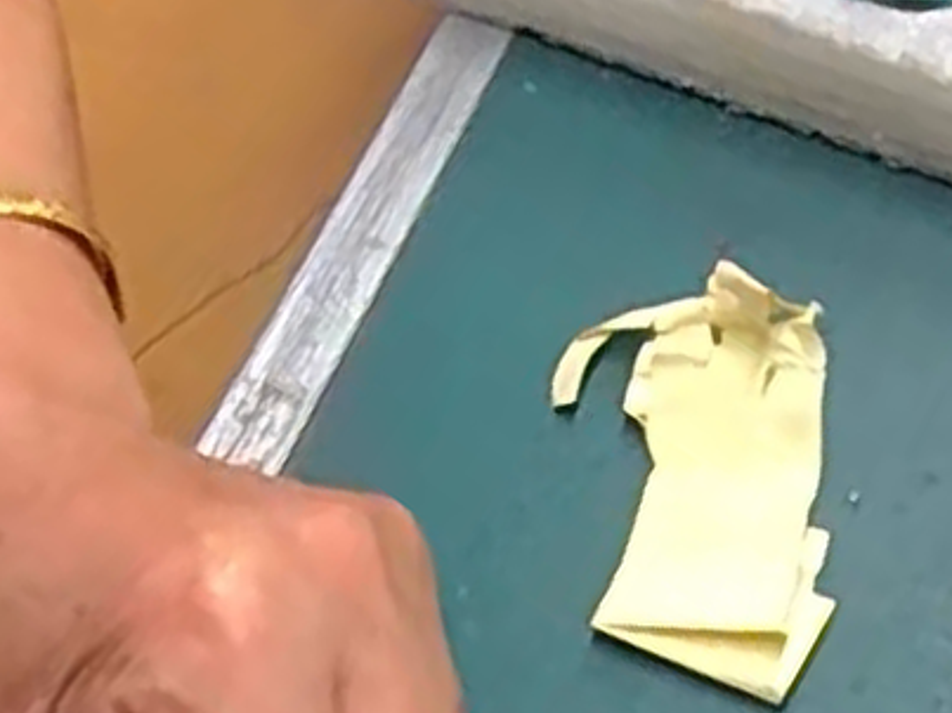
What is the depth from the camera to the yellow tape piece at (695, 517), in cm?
29.2
